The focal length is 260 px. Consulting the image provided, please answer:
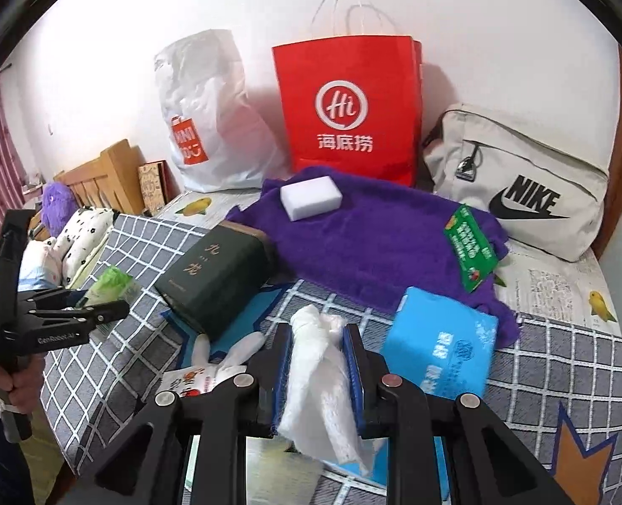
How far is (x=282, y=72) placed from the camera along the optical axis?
0.361 m

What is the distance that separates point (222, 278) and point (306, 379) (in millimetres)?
183

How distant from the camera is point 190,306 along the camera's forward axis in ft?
0.710

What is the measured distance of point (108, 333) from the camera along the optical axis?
181mm

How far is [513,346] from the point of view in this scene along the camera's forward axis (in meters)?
0.193

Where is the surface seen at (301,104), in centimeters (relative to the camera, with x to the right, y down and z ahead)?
(-1.8, -25.3, 39.0)

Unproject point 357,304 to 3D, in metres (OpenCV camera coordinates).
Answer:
(0.049, 0.055, 0.269)

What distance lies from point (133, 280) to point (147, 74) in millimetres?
765

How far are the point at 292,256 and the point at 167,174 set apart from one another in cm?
76.2

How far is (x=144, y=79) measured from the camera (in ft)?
1.856

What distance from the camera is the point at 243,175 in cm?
46.5

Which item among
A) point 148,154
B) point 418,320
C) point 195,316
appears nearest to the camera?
point 418,320

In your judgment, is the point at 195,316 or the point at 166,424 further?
the point at 195,316

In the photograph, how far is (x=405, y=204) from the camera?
0.382 m

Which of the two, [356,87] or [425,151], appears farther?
[425,151]

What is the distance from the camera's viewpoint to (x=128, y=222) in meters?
0.445

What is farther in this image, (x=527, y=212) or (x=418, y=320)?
(x=527, y=212)

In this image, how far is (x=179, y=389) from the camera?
17.5cm

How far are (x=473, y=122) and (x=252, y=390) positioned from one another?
16.75 inches

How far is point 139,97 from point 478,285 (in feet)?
3.362

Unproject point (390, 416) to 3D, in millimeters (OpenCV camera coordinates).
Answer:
(23, 48, 62)

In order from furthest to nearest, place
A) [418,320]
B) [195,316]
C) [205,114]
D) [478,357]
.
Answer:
[205,114] → [195,316] → [418,320] → [478,357]

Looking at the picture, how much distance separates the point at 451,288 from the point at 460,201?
159 mm
